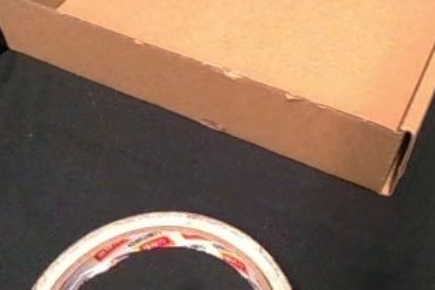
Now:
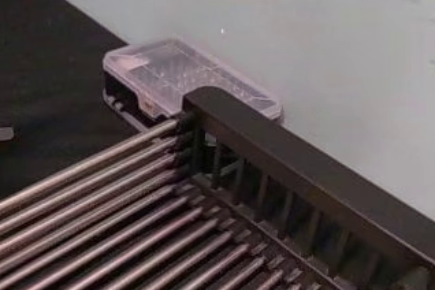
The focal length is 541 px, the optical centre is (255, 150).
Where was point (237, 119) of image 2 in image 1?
out of view
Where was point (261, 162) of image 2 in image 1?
out of view
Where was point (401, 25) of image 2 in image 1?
out of view
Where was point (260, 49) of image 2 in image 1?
out of view
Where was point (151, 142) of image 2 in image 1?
out of view
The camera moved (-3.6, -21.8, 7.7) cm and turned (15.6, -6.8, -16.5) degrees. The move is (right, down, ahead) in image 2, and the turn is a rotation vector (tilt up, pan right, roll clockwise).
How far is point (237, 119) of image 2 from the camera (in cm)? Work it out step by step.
Same point in image 1: out of view, so can't triangulate
Depth by eye ≈ 37.9 cm
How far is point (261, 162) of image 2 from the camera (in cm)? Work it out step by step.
Same point in image 1: out of view, so can't triangulate
Depth by eye ≈ 36.0 cm
